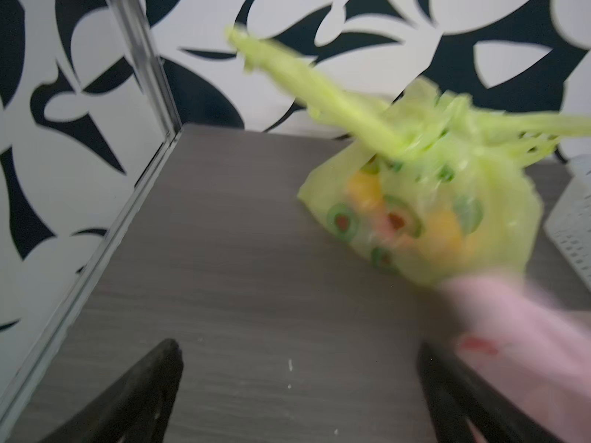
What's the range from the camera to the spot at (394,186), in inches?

9.3 in

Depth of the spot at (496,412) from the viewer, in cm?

6.3 cm

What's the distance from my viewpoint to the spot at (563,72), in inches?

15.8 in

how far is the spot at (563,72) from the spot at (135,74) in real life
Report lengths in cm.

72.3 cm

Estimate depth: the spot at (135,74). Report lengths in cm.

42.4 cm

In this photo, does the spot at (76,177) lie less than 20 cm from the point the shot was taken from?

No

